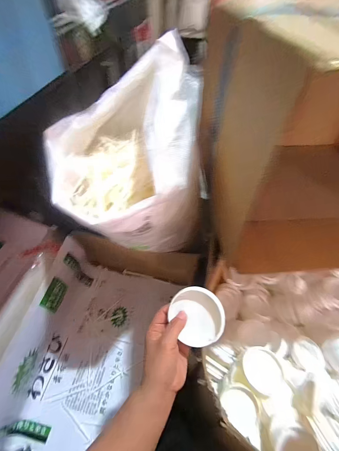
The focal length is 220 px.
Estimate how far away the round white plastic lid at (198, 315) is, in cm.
32.0
